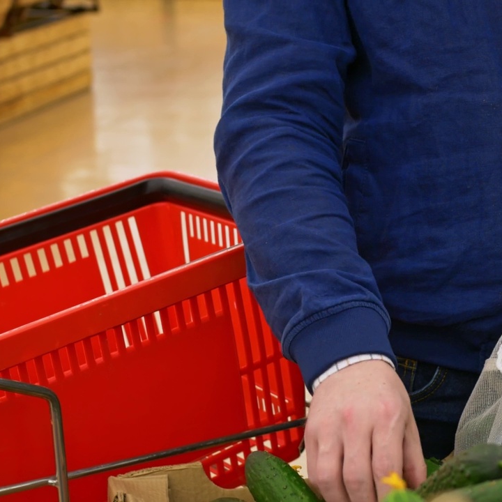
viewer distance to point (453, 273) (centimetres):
138.0
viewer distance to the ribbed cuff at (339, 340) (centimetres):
119.9
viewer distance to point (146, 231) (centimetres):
168.3
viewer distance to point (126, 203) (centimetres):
165.4
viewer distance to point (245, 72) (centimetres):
132.4
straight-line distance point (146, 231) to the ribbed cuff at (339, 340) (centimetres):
56.2
